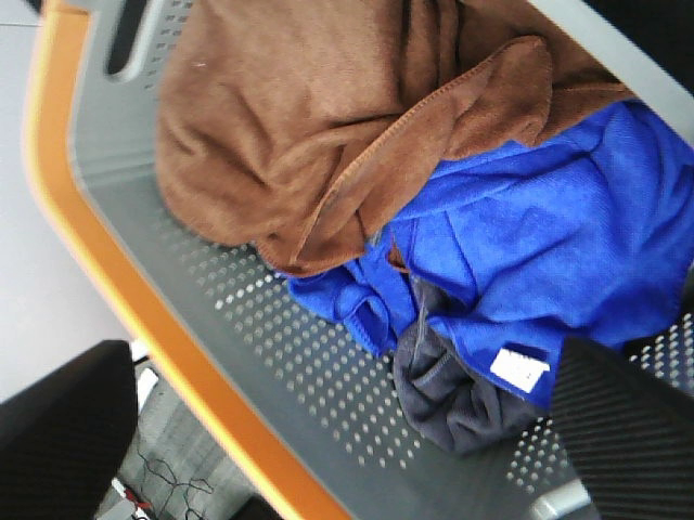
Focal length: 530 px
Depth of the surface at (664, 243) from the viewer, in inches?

11.4in.

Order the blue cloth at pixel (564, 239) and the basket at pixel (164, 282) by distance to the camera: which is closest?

The blue cloth.

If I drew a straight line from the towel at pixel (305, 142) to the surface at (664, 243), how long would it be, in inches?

8.4in.

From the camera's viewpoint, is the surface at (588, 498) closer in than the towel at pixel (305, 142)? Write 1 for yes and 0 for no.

1

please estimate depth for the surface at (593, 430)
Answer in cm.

10.5cm.

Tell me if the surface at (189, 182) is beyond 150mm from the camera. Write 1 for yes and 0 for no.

1

